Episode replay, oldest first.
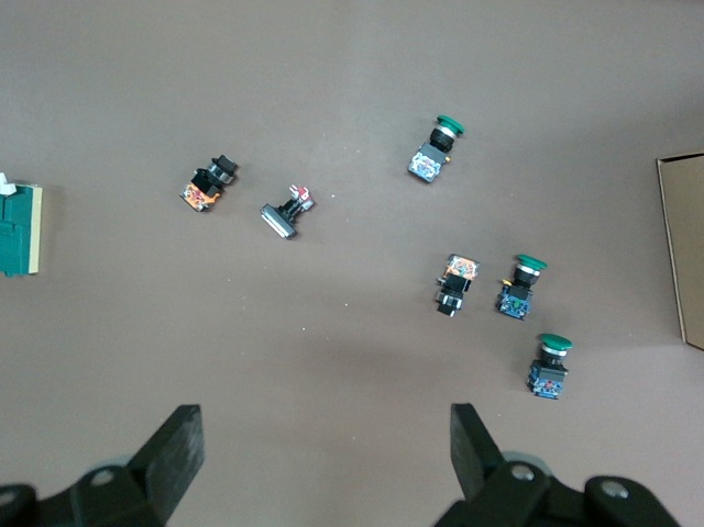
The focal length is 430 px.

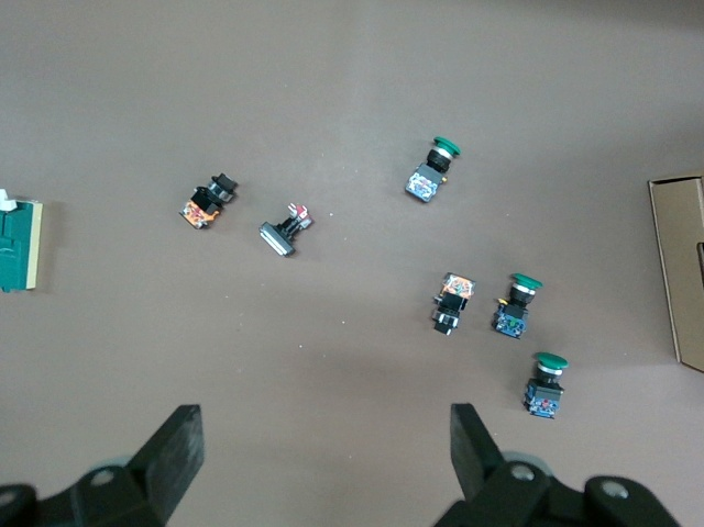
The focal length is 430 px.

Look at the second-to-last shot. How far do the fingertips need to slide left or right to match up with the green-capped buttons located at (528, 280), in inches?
Right 9.2 inches
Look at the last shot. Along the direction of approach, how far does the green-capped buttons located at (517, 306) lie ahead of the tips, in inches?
Approx. 14.6 inches
